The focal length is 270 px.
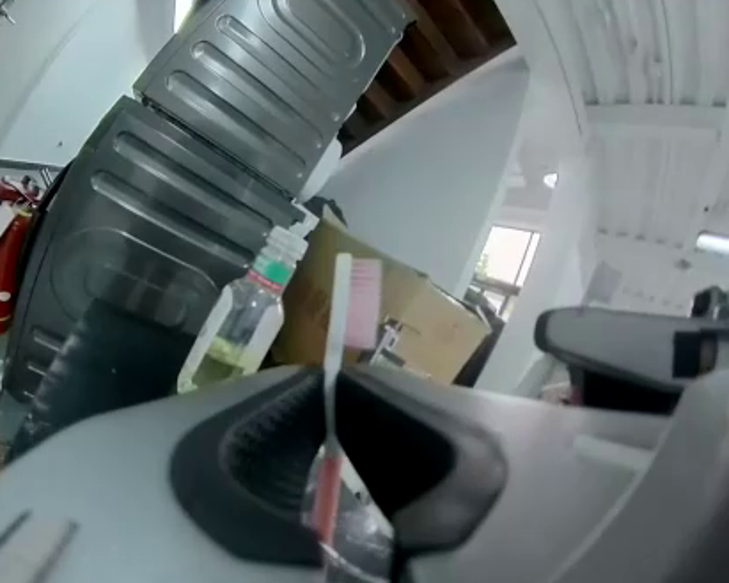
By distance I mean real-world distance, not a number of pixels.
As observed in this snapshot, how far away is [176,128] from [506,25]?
1884 mm

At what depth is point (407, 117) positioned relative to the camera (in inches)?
66.83

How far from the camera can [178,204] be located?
46.8cm

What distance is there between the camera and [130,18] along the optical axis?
1.152 meters

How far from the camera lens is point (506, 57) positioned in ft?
4.068

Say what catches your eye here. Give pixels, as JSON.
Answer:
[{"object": "fire extinguisher", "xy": [6, 275]}]

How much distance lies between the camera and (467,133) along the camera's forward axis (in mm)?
1383

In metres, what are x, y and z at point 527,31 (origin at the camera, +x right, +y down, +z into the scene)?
(0.969, -1.330, 0.935)

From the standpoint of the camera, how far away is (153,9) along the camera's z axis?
133.3 cm

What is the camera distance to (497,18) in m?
1.016

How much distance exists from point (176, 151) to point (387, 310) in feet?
1.969

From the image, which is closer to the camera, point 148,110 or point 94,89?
point 148,110

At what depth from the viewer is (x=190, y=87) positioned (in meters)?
0.383

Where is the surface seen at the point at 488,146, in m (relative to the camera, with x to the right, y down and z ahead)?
(0.702, -0.754, 1.274)

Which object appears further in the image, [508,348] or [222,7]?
[508,348]

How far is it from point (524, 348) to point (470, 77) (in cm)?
182.6

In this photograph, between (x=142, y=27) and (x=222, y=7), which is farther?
(x=142, y=27)

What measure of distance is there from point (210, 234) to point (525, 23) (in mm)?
1817
